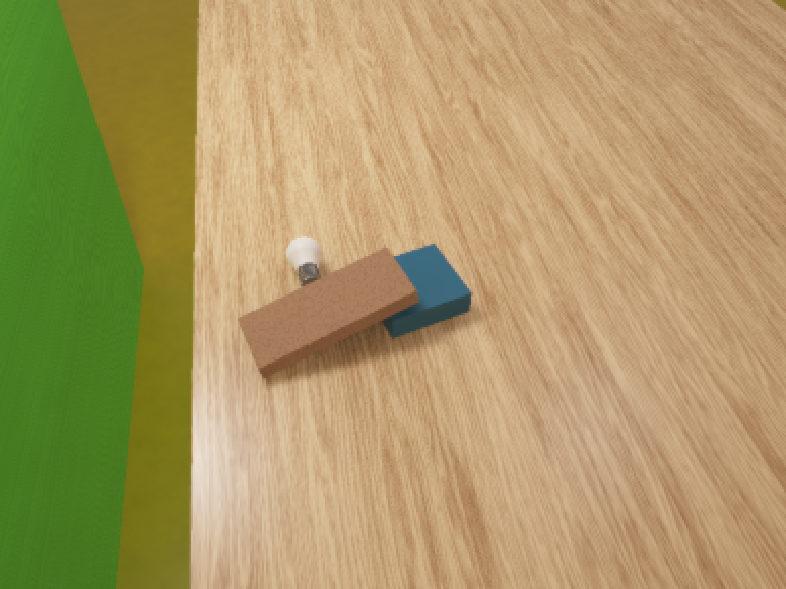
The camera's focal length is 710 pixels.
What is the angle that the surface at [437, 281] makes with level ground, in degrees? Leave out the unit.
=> 0
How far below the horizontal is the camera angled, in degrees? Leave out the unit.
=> 47
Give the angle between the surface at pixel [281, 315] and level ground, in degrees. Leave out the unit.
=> 12
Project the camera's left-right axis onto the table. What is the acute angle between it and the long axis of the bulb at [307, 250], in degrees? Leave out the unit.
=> 76
